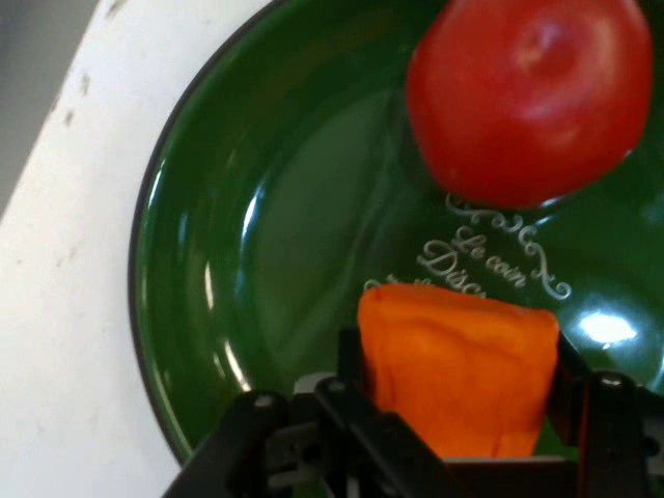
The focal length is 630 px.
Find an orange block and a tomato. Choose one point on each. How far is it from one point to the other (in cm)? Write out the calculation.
Orange block: at (458, 379), depth ≈ 15.3 cm
Tomato: at (530, 93), depth ≈ 16.8 cm
Offset in the image plane ≈ 7.6 cm
Depth offset = 16.8 - 15.3 = 1.5 cm
Total distance = √(offset in the image plane² + depth offset²) = √(7.6² + 1.5²) = 7.7 cm
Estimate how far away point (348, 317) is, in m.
0.235
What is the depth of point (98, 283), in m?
0.262
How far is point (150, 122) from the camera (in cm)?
26.2
